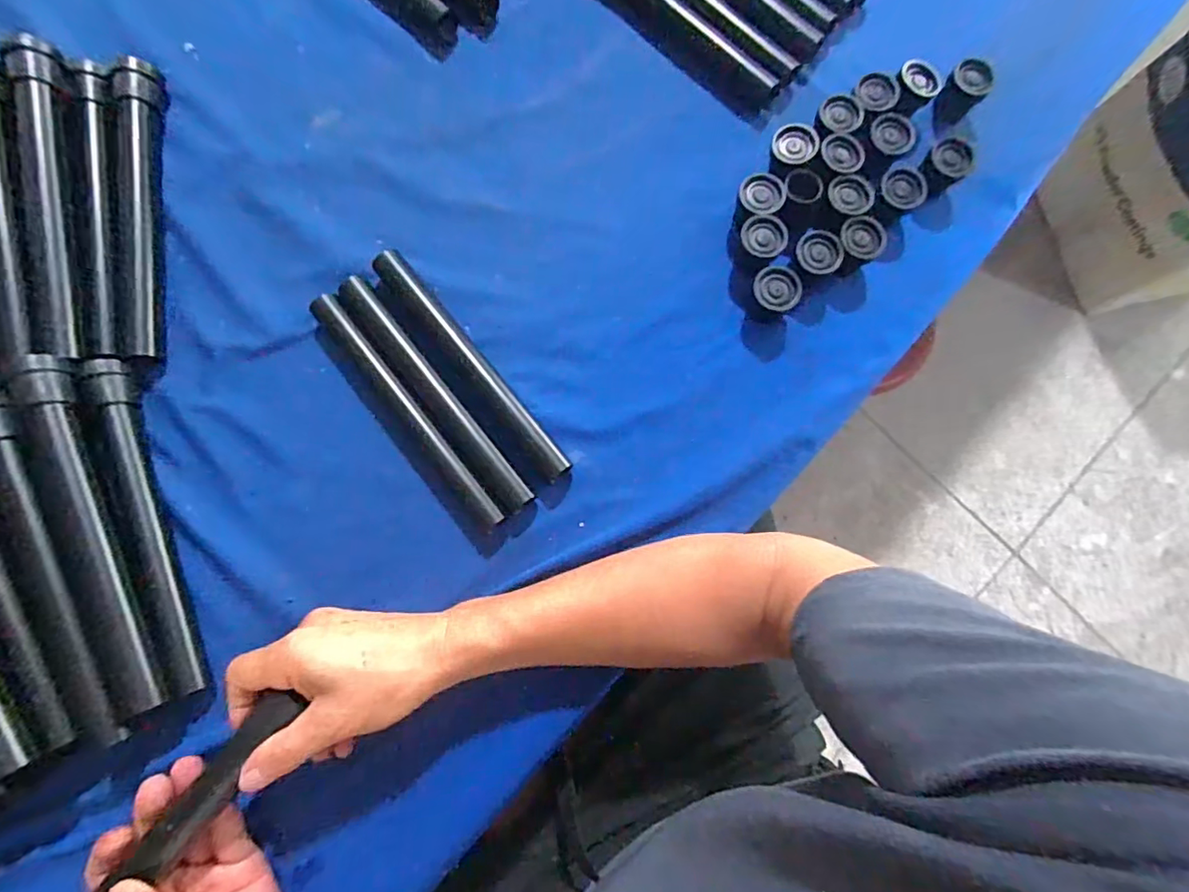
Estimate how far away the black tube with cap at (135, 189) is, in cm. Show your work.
Opposite edges: (137, 57), (147, 361)
Physical size ≈ 24.2 cm
Size in pixels = √((147 − 137)² + (361 − 57)²) = 304 px
Focal length ≈ 530 px
Depth = focal length × physical size / size in pixels = 530 × 24.2 / 304 = 42.2 cm
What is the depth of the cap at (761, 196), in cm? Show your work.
Opposite edges: (736, 199), (787, 199)
Physical size ≈ 4.1 cm
Size in pixels = 787 − 736 = 51 px
Depth = focal length × physical size / size in pixels = 530 × 4.1 / 51 = 42.6 cm
